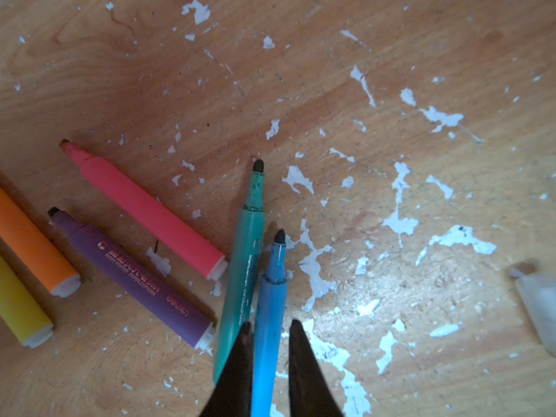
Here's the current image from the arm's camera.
Query: Should a stitched panorama frame go on the right or left edge to reveal more space on the side of the gripper opposite the purple pen near [147, 288]?
Result: right
Query: In the horizontal range covered by the blue pen near [272, 294] and the purple pen near [147, 288], is the purple pen near [147, 288] at the right or left end?
Result: left
Query: If the yellow pen near [20, 311] and the blue pen near [272, 294] were packed in a box in reverse order from how the photo shows them, which side would the blue pen near [272, 294] be on, right or left?
Result: left
Query: To approach the yellow pen near [20, 311], should a gripper at the image's centre head left or right in the picture?
Result: left
